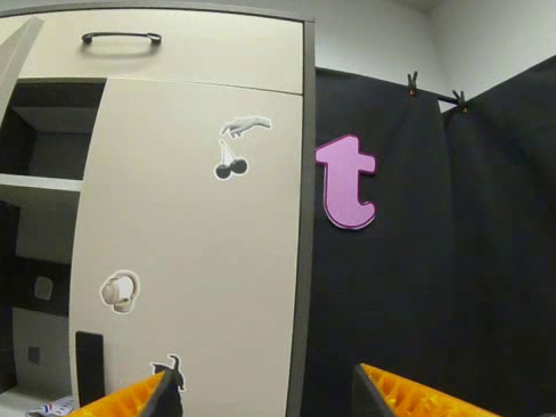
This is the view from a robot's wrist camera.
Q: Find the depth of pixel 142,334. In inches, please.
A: 13.7 inches
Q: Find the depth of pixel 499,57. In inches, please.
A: 51.4 inches
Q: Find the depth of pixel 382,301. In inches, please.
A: 34.7 inches
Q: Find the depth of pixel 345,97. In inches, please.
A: 39.6 inches
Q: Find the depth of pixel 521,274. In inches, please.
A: 30.0 inches
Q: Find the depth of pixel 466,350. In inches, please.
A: 33.1 inches
